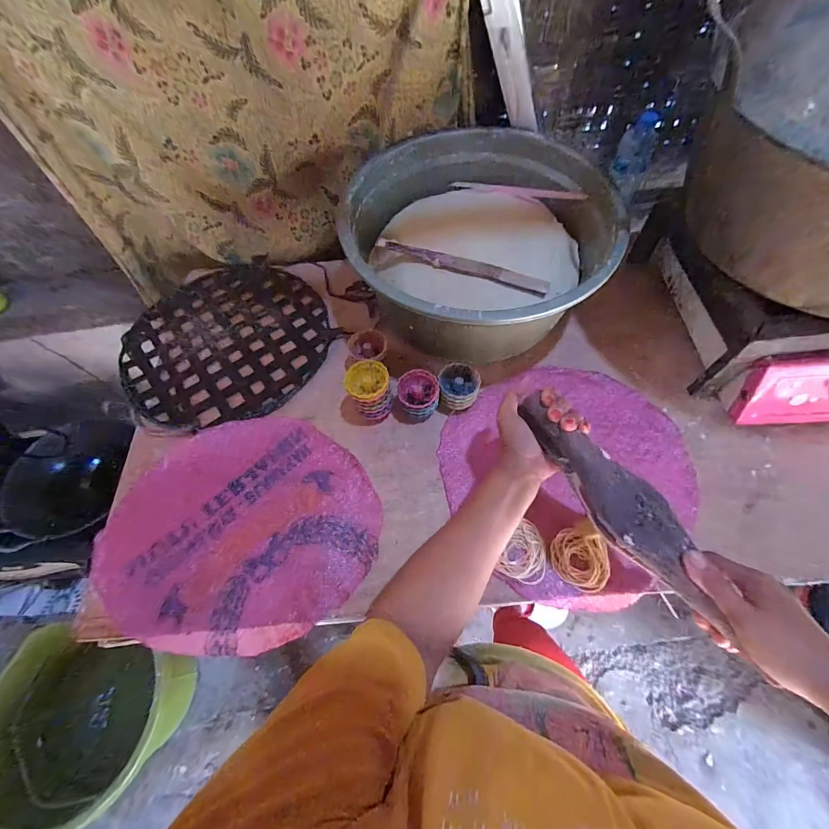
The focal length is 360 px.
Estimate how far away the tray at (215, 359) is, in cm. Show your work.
Edge pixels: (121, 339), (336, 339)
Real span ≈ 38.5 cm
Span in pixels = 336 - 121 = 215 px
Distance from the camera = focal length * real span / span in pixels = 360 * 38.5 / 215 = 64.5 cm
